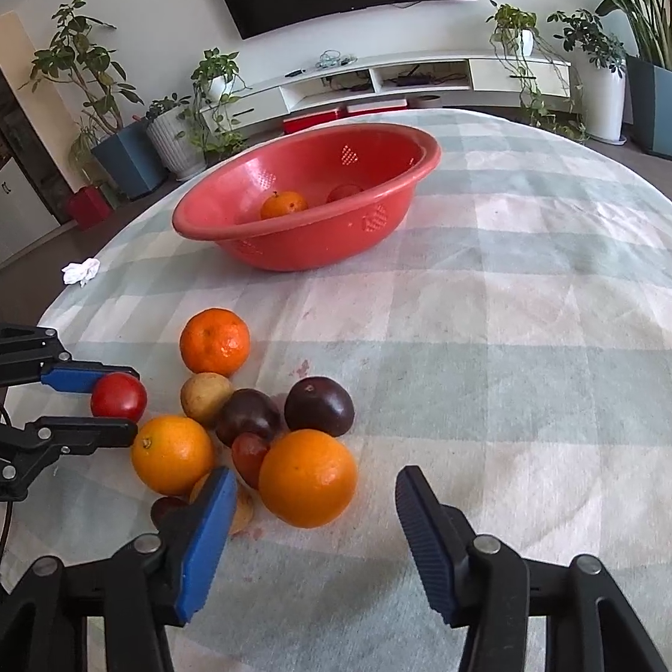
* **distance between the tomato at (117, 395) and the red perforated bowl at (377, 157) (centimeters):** 25.7
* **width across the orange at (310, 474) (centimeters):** 3.4
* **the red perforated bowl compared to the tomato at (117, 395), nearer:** tomato
